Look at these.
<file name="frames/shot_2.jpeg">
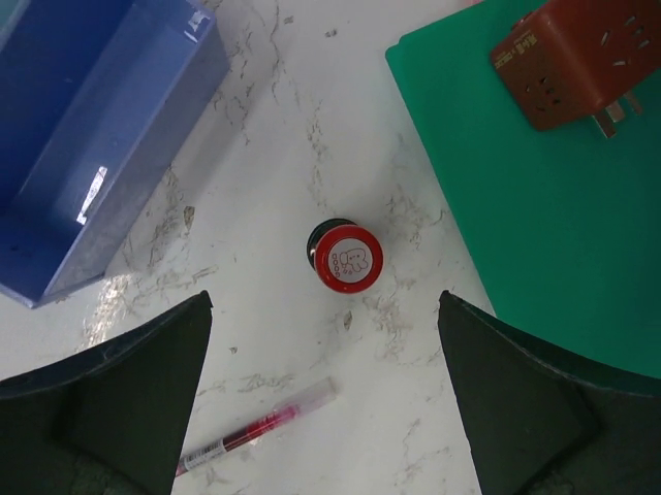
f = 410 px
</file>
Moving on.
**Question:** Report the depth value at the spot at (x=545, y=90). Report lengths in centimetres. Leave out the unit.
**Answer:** 21

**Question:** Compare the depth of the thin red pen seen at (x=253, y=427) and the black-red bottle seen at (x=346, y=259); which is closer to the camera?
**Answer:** black-red bottle

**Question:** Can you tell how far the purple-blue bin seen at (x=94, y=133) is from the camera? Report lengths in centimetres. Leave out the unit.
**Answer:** 26

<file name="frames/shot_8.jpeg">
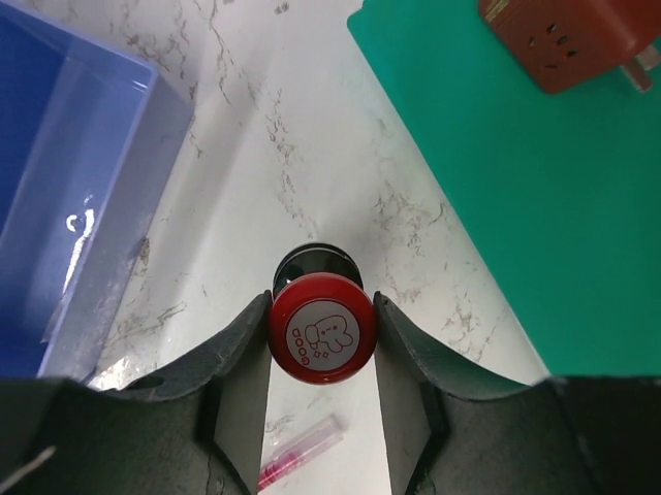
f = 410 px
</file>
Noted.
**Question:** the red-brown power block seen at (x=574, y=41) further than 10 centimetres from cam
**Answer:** yes

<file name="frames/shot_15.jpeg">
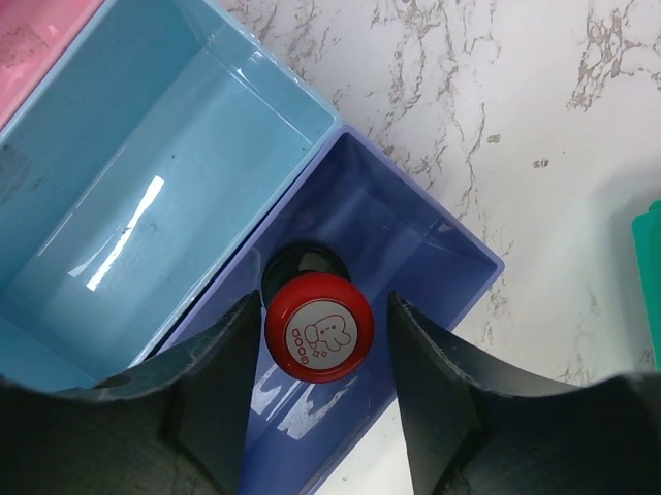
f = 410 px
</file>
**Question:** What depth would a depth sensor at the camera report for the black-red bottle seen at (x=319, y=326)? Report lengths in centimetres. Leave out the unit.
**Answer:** 13

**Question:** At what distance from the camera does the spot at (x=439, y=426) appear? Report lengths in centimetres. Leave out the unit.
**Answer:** 8

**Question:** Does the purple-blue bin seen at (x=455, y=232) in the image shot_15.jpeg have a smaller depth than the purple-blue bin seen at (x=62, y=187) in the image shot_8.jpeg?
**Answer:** yes

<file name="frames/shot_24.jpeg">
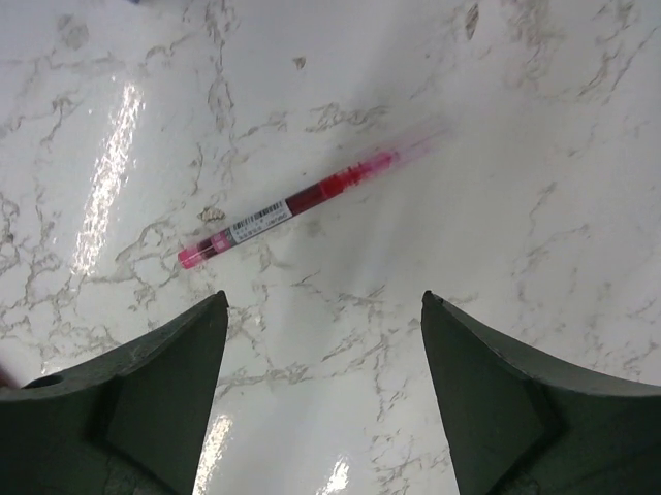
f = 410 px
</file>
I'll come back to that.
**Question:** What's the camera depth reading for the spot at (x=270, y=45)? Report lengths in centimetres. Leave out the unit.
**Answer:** 18

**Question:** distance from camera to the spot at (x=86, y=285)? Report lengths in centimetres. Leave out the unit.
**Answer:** 20

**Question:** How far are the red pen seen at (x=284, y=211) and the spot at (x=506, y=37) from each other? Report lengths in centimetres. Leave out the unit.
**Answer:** 13

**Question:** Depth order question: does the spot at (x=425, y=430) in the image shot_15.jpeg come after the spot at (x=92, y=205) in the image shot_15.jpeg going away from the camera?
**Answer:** no

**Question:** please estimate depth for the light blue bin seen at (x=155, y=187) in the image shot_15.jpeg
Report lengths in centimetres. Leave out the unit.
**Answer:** 19

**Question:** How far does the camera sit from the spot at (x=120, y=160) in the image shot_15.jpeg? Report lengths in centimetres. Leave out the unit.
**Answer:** 18

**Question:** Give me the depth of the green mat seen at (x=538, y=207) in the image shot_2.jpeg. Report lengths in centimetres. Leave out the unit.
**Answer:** 25

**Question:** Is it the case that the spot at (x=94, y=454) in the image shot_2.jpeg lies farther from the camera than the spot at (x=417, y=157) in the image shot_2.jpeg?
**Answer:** no

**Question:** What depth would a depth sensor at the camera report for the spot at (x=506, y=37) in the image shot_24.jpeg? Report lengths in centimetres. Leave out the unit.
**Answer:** 19

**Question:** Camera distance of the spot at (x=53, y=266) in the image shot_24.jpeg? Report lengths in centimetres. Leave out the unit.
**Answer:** 20

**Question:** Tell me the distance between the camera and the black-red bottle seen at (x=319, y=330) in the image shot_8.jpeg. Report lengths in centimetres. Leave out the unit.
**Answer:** 12

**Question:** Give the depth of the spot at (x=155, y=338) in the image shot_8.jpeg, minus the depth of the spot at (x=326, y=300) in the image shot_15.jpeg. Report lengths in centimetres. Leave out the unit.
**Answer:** 11

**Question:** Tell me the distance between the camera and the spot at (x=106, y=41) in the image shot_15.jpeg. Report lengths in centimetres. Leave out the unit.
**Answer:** 12

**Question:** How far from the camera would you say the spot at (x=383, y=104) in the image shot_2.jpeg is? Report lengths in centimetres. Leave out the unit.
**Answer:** 27

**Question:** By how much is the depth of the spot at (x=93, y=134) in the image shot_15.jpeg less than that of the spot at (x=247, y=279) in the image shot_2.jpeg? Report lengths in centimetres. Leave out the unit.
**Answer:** 12

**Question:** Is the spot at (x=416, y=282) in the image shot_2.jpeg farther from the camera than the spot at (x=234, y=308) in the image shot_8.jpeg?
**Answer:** yes

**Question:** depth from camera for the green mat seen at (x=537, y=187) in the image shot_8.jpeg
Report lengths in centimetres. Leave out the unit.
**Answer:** 20

